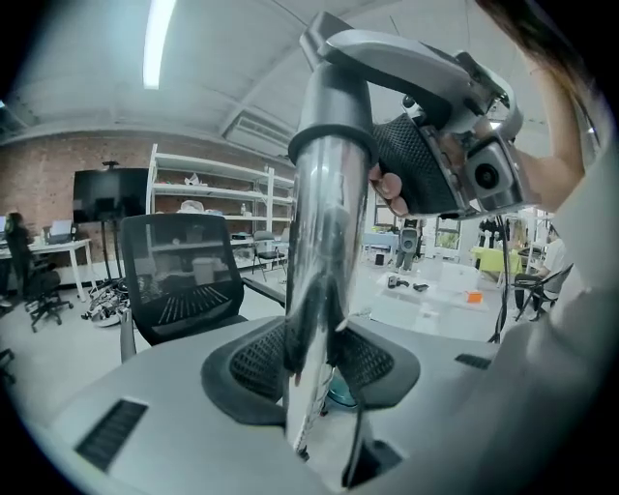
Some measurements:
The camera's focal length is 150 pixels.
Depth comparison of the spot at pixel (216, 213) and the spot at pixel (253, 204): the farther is the spot at pixel (253, 204).
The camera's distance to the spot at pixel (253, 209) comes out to 10.6 ft.
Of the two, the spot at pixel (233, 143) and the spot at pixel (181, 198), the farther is the spot at pixel (233, 143).
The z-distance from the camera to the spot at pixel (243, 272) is 8.8 ft.
